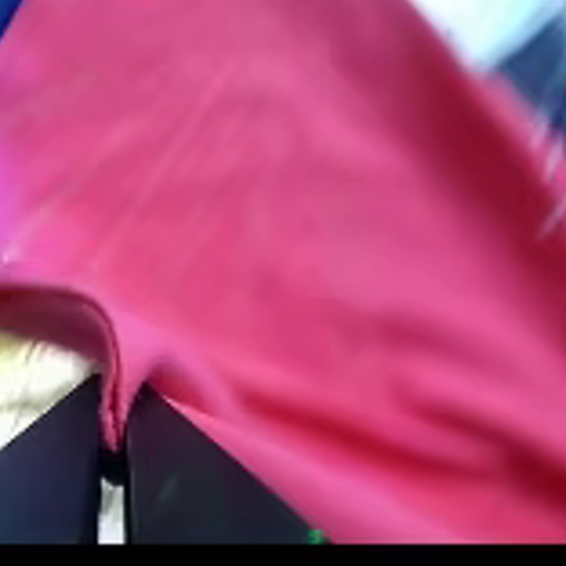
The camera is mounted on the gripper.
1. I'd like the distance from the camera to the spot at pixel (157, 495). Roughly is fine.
Around 11cm
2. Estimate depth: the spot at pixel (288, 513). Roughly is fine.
Around 11cm
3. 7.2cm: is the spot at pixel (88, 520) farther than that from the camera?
Yes
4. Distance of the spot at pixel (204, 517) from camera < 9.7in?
Yes
